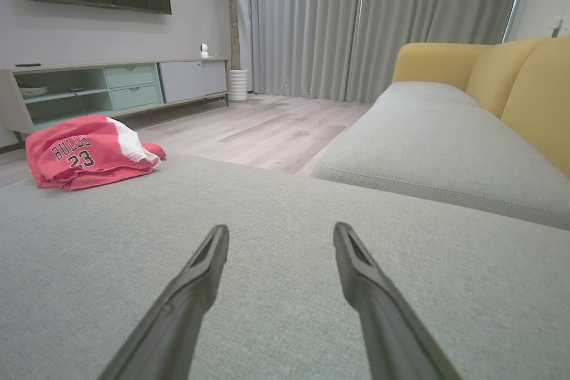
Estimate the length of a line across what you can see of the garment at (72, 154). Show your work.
Physical size ≈ 18.6 cm
Edge pixels: (28, 164), (139, 140)
Size in the image = √((139 - 28)² + (164 - 140)²) = 114 px
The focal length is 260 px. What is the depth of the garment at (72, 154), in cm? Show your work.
Depth = focal length · physical size / size in the image = 260 · 18.6 / 114 = 42.4 cm
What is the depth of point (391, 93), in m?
1.632
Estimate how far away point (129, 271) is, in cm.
23.7
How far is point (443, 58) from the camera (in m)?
2.184
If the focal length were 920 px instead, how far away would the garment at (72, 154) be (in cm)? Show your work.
Depth = focal length · physical size / size in the image = 920 · 18.6 / 114 = 150.1 cm
